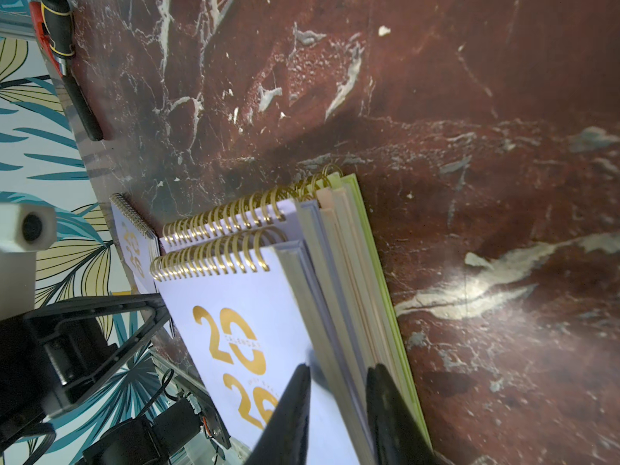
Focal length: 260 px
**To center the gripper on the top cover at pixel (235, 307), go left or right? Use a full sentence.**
Relative to the gripper, the top cover at pixel (235, 307) is on the left.

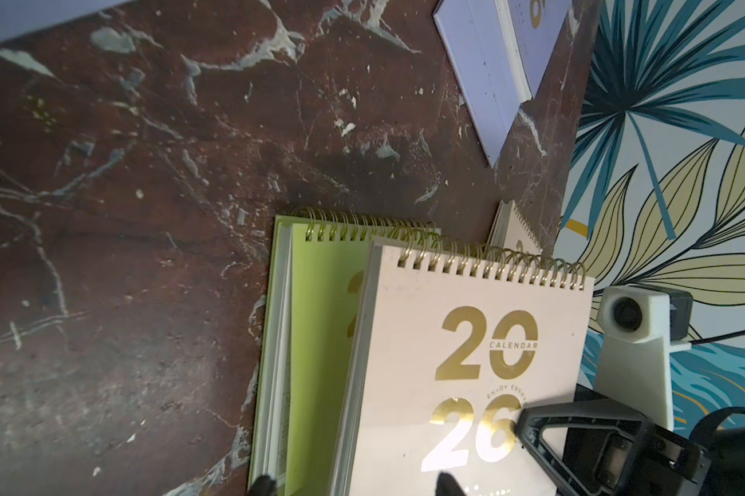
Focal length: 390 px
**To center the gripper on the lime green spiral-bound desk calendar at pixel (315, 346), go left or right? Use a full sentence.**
Relative to the gripper, the lime green spiral-bound desk calendar at pixel (315, 346) is on the left.

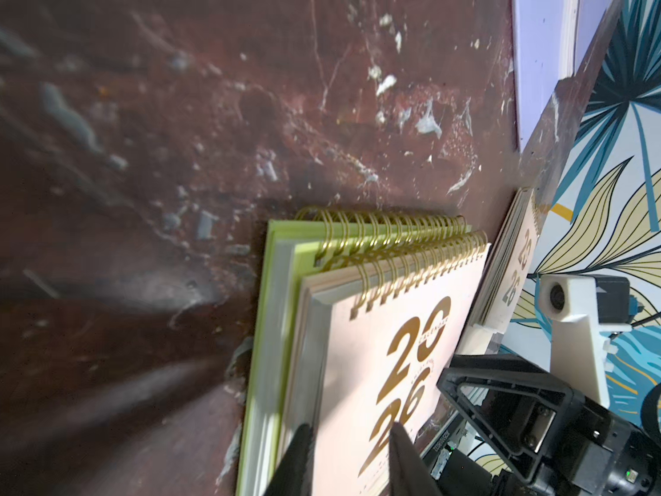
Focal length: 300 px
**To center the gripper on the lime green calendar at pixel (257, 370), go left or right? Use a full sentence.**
Relative to the gripper, the lime green calendar at pixel (257, 370) is on the left.

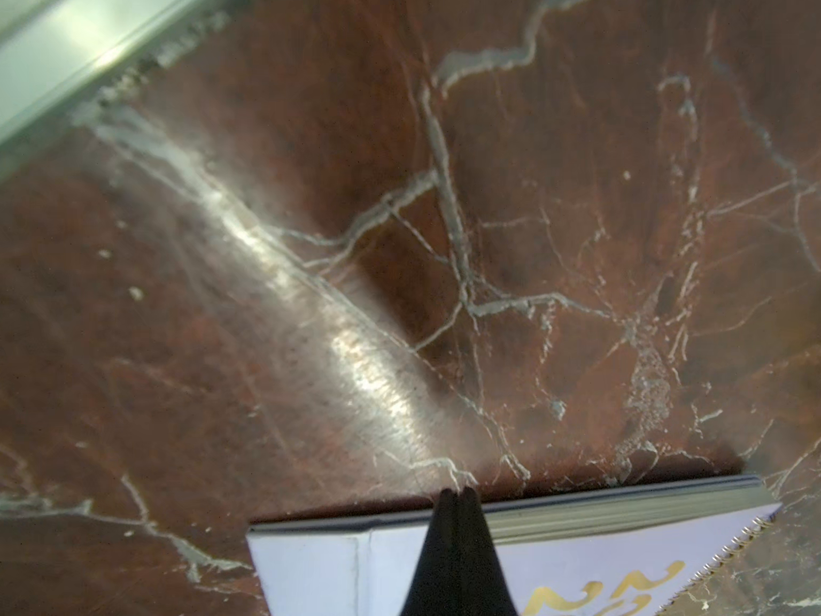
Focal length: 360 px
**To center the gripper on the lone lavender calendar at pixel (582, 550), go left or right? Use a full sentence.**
Relative to the gripper, the lone lavender calendar at pixel (582, 550) is on the right.

